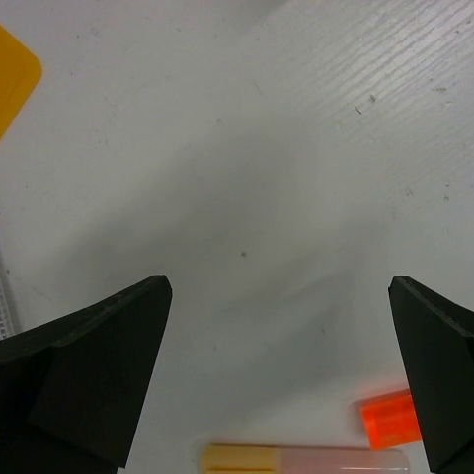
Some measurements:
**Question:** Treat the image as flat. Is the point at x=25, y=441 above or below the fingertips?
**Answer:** below

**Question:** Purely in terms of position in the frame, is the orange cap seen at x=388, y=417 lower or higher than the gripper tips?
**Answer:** lower

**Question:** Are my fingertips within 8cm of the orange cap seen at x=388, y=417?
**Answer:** no

